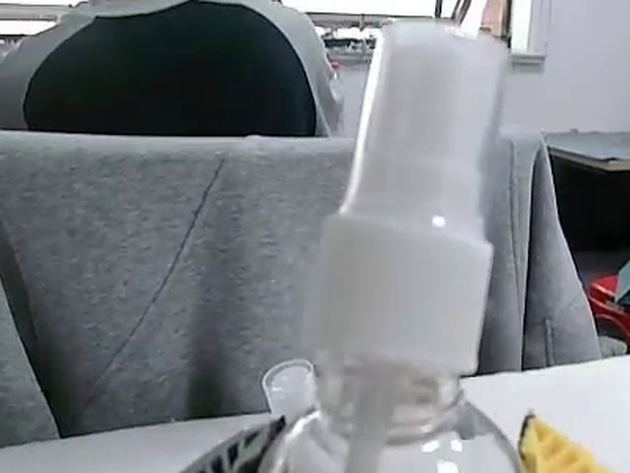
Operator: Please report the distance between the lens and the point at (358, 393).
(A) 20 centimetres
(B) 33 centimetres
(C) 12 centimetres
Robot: C
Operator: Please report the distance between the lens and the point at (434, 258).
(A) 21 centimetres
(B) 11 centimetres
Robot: B
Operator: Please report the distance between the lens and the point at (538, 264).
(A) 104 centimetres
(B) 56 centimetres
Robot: B
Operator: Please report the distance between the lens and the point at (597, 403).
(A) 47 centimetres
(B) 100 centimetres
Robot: A
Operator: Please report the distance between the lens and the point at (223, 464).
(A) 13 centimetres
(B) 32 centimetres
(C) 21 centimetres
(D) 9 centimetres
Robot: A
